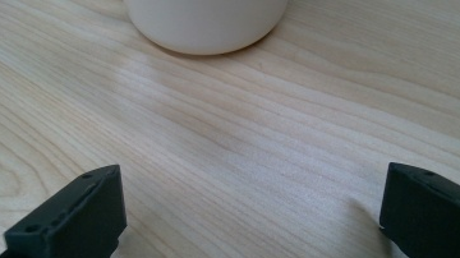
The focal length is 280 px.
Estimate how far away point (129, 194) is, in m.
0.105
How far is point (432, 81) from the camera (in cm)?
12.9
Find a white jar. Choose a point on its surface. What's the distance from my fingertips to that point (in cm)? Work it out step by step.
Where the fingertips would meet: pixel (250, 174), depth ≈ 11.2 cm
White jar: pixel (197, 27), depth ≈ 11.9 cm
Forward = object depth − fingertip depth = 11.9 − 11.2 = 0.7 cm
Right of the fingertips ≈ -2.2 cm
Down from the fingertips ≈ -6.3 cm
Distance = √(forward² + right² + down²) = √(0.7² + (-2.2)² + (-6.3)²) = 6.7 cm
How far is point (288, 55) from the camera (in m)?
0.137
